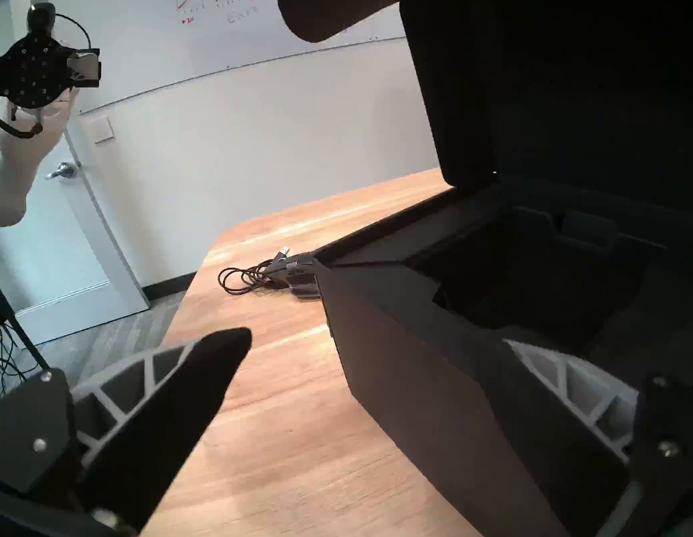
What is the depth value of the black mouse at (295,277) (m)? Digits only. 0.461
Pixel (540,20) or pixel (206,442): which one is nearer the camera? pixel (540,20)
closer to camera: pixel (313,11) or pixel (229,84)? pixel (313,11)
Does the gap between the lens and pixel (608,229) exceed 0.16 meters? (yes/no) yes
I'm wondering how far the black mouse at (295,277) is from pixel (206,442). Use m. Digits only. 0.236
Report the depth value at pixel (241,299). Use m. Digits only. 0.494
